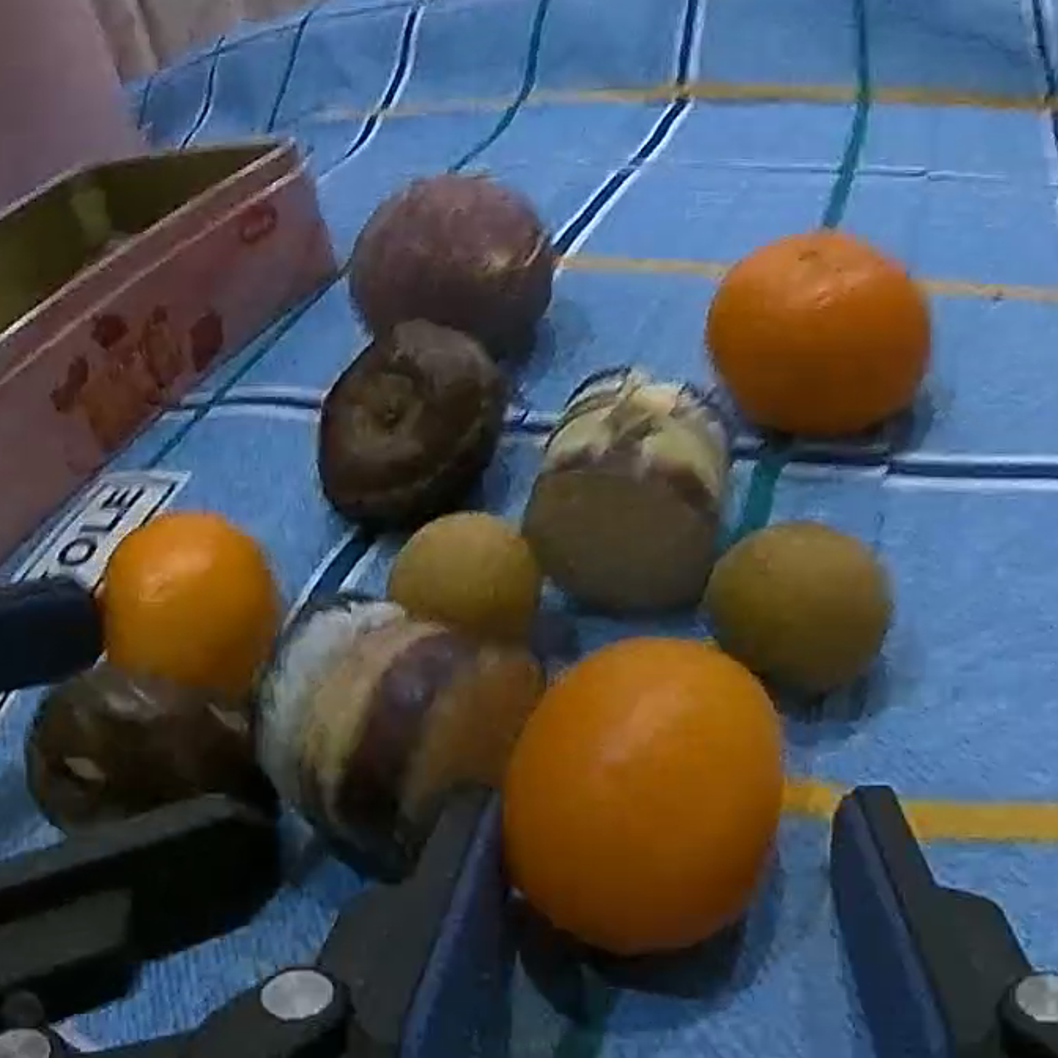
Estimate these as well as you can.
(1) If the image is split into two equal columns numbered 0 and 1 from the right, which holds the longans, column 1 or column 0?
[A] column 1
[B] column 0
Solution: [B]
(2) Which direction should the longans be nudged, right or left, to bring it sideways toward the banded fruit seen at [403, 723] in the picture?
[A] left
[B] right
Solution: [A]
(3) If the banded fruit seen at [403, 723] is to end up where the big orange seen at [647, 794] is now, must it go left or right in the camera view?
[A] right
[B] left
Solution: [A]
